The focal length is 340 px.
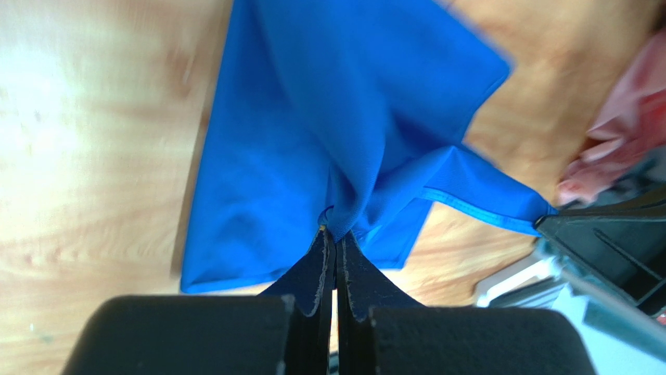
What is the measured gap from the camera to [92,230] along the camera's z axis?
19.6 cm

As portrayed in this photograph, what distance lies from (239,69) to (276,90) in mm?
25

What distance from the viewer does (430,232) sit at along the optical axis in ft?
1.260

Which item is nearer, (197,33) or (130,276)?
(197,33)

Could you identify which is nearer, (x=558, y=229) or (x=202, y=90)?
(x=202, y=90)

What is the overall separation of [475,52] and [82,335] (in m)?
0.324

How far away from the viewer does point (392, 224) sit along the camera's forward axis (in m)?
0.336

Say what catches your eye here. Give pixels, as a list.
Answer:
- cloth (352, 117)

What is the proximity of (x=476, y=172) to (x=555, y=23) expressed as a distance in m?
0.214

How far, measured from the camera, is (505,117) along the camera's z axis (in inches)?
14.21

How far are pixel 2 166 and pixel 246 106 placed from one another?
0.122 m

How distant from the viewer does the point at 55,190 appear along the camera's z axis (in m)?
0.177

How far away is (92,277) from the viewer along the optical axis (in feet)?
0.683

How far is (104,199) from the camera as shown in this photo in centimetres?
19.2

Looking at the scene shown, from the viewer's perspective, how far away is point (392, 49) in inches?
9.82

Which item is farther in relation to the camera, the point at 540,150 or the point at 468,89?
the point at 540,150

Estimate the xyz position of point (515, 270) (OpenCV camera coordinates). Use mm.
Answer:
(289, 129, 545)

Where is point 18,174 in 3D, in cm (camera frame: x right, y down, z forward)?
(-15.9, -0.8, 16.6)
